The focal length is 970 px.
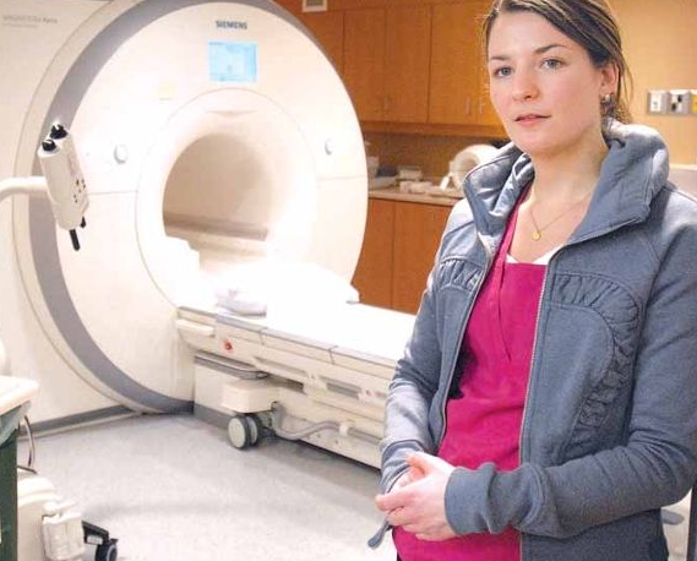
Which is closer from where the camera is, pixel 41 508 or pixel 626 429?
pixel 626 429

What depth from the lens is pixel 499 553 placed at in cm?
117

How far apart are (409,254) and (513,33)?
4.14 meters

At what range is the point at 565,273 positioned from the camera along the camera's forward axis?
3.63 ft

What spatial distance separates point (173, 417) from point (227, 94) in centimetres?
114

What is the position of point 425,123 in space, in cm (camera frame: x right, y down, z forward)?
(43, -88, 540)

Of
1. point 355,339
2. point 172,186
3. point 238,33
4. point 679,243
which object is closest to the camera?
point 679,243

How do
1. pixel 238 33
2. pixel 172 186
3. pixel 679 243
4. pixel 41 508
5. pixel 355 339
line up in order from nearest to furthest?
pixel 679 243, pixel 41 508, pixel 355 339, pixel 238 33, pixel 172 186

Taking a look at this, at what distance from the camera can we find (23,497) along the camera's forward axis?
2232mm

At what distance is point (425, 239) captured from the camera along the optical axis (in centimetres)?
520

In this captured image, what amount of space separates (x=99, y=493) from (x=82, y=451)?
33cm

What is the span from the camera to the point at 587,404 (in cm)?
110

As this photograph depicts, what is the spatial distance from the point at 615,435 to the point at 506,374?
15 cm

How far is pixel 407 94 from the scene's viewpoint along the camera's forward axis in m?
5.45

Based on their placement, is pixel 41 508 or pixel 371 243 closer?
pixel 41 508

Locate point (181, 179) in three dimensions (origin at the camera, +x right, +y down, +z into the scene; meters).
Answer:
(-0.70, -0.42, 4.05)

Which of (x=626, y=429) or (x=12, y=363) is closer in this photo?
(x=626, y=429)

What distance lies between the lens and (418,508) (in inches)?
45.2

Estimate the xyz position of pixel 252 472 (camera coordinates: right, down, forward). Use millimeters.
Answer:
(-286, 574, 2896)

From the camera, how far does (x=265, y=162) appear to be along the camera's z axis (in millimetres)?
3609

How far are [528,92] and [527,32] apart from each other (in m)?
0.07

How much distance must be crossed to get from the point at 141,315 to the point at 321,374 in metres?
0.74

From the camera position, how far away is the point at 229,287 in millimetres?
3293
